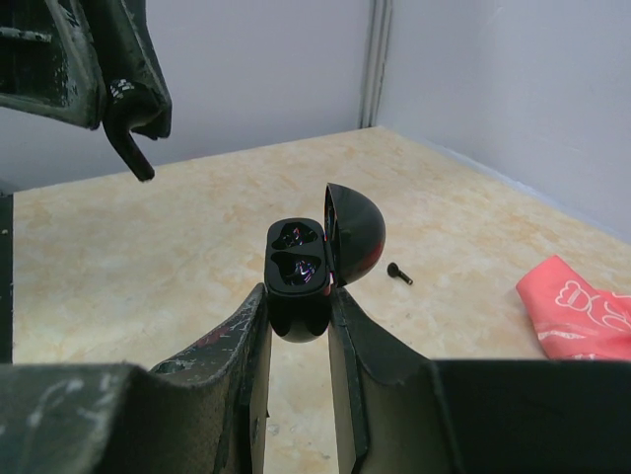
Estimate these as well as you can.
Ranking the black charging case located at (300, 266) and pixel (405, 185) by depth, the farther comes out as pixel (405, 185).
The camera's distance to the small black earbud located at (129, 154) comes out to 120 mm.
In the depth comparison of pixel (379, 224) and pixel (175, 41), the closer one is pixel (379, 224).
